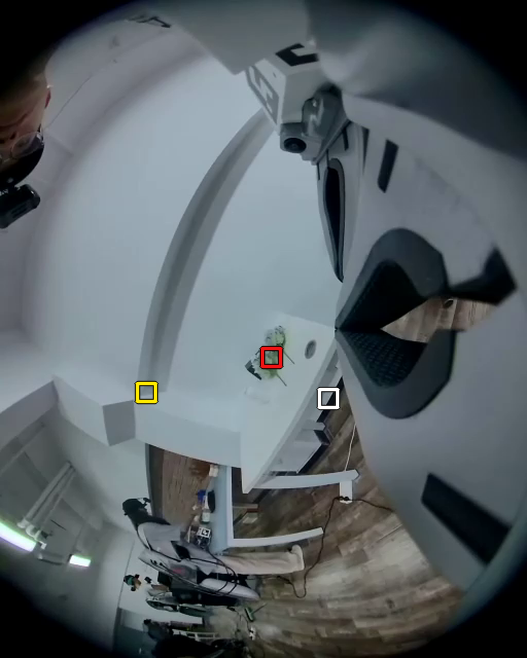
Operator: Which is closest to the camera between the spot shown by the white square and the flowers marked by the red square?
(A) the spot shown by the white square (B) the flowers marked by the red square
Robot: (B) the flowers marked by the red square
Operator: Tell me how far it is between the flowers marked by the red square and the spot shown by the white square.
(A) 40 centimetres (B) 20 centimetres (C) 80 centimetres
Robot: (C) 80 centimetres
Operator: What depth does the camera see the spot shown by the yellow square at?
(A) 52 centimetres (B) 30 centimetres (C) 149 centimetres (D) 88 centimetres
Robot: (D) 88 centimetres
